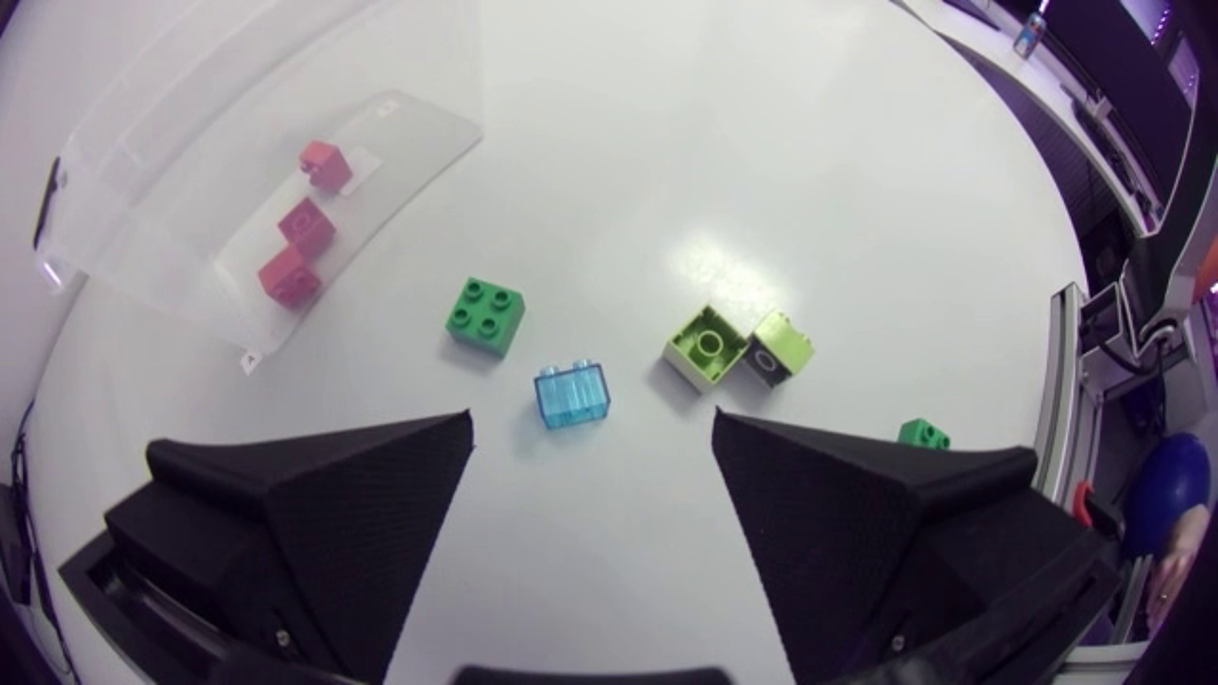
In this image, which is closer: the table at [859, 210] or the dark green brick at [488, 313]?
The dark green brick is nearer the lens.
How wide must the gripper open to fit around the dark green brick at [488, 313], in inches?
1.4 in
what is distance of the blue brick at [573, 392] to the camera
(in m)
0.191 m or so.
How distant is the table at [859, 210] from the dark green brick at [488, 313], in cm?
About 27.4 cm, straight-line.
